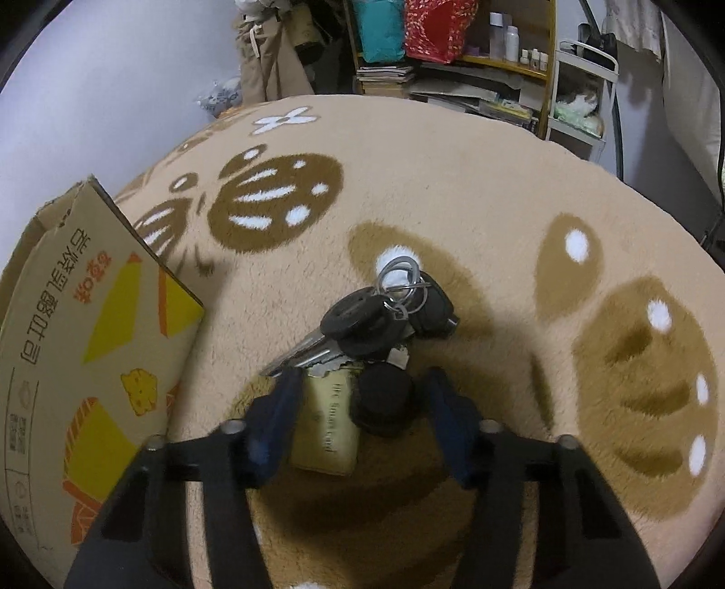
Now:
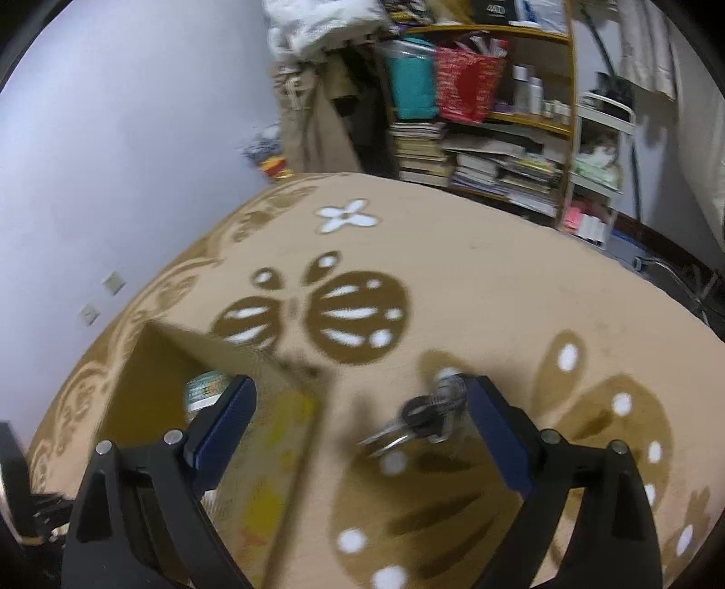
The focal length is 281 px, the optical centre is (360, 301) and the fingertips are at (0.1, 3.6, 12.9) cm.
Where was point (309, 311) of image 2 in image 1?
[217, 202]
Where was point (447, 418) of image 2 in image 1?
[399, 321]
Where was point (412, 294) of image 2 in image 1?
[346, 169]
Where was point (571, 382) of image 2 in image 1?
[587, 277]
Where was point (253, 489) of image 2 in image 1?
[74, 419]
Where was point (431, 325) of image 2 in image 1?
[368, 197]
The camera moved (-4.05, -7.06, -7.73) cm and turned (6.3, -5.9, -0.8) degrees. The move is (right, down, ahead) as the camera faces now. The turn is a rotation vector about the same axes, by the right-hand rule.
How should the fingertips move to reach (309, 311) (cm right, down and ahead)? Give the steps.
In image 1: (217, 202)
Lens distortion: too large to triangulate
Depth by eye: about 29.5 cm
Right of the camera: about -5.5 cm
Down from the camera: about 1.1 cm
From the fingertips = (right, down, depth) - fingertips = (-5.5, 1.1, 29.5) - (0.1, 3.6, 12.9) = (-5.6, -2.5, 16.6) cm
Between the fingers? no
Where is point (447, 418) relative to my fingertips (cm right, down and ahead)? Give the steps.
In image 1: (399, 321)
Lens distortion: too large to triangulate
Depth by eye: about 19.4 cm
Right of the camera: about 6.7 cm
Down from the camera: about 9.0 cm
From the fingertips = (right, down, depth) - fingertips = (6.7, 9.0, 19.4) - (0.1, 3.6, 12.9) = (6.6, 5.4, 6.5) cm
Between the fingers? no
